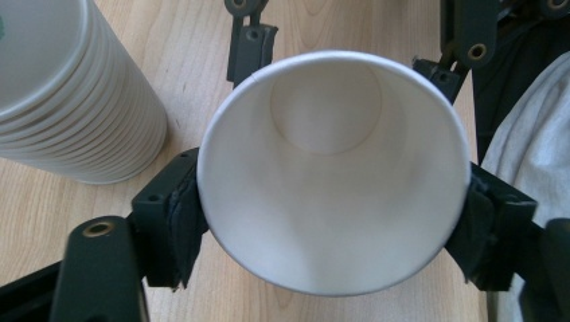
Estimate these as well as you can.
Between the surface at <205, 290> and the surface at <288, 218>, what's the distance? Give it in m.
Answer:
0.092 m
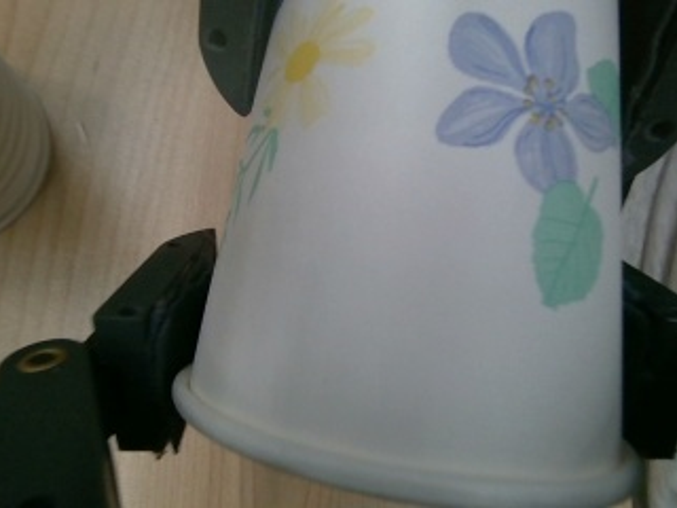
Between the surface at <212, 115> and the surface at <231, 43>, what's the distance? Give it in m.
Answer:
0.107 m
